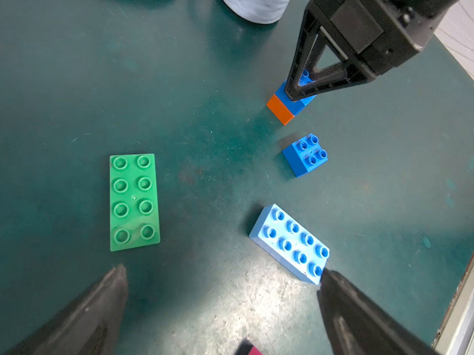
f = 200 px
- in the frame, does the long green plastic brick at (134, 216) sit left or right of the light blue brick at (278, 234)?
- left
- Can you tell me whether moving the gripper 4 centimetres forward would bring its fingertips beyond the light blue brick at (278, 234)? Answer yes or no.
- no
